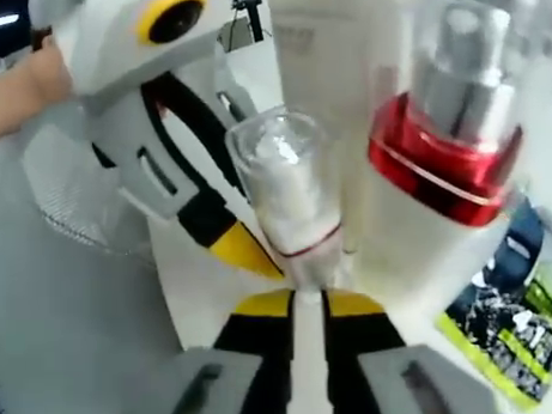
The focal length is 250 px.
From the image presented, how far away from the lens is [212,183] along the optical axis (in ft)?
0.801

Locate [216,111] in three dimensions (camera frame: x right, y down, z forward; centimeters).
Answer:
(-3.2, -4.9, 12.3)

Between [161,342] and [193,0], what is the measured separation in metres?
0.206

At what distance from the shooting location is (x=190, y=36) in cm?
8.4

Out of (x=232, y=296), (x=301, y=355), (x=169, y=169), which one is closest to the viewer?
(x=169, y=169)

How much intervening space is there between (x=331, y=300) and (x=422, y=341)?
79 mm

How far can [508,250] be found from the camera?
0.411ft

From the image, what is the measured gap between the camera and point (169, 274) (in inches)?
7.45

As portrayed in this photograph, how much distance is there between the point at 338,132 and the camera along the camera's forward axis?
7.6 cm

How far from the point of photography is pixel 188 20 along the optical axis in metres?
0.066

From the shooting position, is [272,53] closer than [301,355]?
No

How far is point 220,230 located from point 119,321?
15.6cm

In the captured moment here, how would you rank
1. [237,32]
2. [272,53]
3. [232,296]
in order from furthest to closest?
[237,32], [272,53], [232,296]

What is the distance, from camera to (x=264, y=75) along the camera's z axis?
15.02 inches

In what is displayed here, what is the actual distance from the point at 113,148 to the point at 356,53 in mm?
101

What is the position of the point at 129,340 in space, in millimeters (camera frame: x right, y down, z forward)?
(-123, 113, 161)

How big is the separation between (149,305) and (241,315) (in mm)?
139

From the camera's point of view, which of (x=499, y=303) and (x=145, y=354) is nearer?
(x=499, y=303)

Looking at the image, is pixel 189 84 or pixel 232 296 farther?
pixel 232 296

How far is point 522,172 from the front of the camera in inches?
5.29

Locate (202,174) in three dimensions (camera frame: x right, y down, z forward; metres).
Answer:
(-0.077, -0.033, 0.256)

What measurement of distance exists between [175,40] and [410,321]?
190mm

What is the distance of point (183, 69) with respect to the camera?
110 millimetres
